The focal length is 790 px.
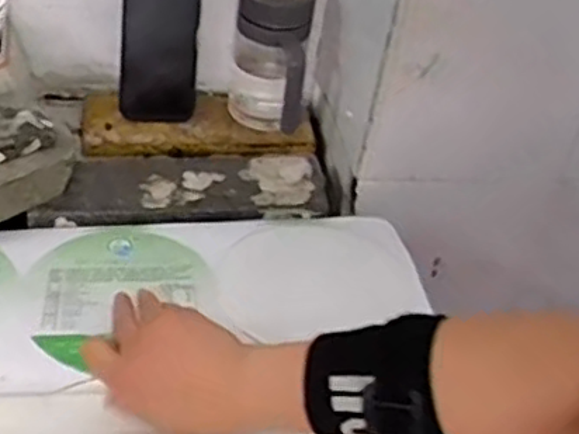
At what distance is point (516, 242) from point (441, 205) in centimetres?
9.4

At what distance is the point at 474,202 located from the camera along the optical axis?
0.793 metres

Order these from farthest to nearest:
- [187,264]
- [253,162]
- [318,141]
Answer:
[318,141], [253,162], [187,264]

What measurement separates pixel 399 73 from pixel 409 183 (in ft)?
0.445

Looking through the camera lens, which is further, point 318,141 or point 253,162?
point 318,141

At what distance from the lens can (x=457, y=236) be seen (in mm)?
818

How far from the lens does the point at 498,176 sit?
0.788 metres

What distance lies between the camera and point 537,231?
823 mm

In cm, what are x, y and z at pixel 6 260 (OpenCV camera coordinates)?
(-23.7, 3.7, 65.3)

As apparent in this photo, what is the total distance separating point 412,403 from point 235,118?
443mm

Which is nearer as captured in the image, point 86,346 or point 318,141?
point 86,346

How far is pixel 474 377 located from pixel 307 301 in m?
0.204

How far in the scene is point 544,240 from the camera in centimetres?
83.0

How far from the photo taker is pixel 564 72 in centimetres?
72.5

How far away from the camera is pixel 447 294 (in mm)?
857

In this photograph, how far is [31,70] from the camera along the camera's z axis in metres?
0.821

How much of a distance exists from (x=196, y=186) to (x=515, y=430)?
1.241ft

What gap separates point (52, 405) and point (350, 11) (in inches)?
17.10

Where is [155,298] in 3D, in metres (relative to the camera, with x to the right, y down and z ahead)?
(-0.107, 0.064, 0.632)

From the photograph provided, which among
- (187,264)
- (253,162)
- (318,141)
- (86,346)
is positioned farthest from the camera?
(318,141)

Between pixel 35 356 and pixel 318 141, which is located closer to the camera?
pixel 35 356

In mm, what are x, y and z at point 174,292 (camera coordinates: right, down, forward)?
(-94, 60, 649)

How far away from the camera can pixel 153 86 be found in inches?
31.79
